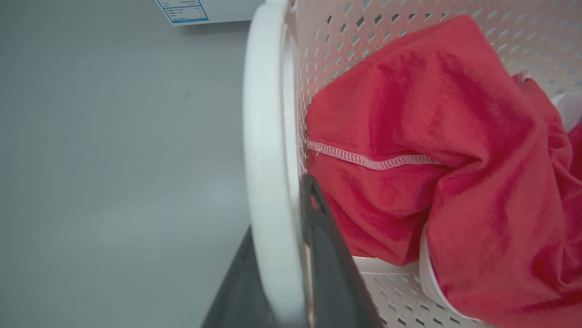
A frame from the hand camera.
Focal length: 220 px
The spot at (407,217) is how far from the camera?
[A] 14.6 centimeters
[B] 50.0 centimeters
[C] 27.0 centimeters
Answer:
A
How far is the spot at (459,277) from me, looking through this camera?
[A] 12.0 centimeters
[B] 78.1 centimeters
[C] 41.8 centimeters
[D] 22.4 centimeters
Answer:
A
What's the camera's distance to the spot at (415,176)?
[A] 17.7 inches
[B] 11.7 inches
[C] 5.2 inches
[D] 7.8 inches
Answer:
C
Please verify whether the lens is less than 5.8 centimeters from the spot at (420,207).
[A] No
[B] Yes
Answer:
A
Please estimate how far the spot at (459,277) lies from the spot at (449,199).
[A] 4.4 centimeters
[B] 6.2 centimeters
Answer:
A
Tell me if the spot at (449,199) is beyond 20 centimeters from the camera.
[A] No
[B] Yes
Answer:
A
